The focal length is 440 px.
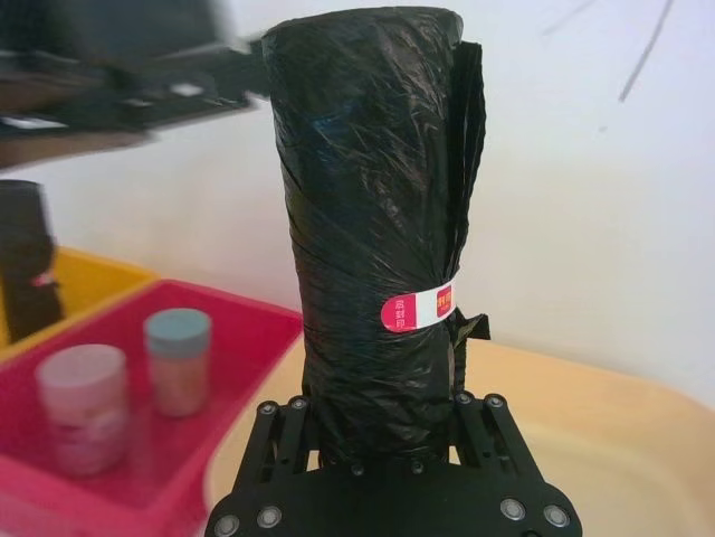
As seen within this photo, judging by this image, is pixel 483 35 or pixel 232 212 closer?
pixel 483 35

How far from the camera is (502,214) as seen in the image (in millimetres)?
419

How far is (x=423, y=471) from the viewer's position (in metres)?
0.111

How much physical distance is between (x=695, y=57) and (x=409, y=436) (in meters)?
0.397

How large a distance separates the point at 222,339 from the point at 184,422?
0.099 metres

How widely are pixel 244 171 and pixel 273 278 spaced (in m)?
0.121

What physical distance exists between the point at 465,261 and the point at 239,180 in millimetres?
253

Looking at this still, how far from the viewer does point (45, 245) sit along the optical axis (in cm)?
39.6

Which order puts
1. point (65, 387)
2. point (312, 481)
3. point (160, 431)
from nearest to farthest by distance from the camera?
1. point (312, 481)
2. point (65, 387)
3. point (160, 431)

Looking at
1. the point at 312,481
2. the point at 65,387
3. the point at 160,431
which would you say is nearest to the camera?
the point at 312,481

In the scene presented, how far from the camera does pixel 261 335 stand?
441 millimetres

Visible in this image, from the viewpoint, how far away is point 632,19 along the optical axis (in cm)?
34.9

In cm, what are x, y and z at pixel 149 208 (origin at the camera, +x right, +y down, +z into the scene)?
(-24.6, -6.9, 51.7)

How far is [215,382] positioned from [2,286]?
0.208 metres

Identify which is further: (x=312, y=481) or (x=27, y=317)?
(x=27, y=317)

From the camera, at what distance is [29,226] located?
0.377 metres

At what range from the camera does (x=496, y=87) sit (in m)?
0.387

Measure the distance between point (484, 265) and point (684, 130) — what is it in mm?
199

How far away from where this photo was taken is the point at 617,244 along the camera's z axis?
0.402m

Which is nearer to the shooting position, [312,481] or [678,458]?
[312,481]

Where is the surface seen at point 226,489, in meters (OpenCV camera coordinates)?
(-0.074, 0.125, 0.247)

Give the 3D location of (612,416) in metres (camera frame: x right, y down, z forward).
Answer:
(0.237, 0.139, 0.407)

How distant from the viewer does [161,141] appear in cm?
48.5
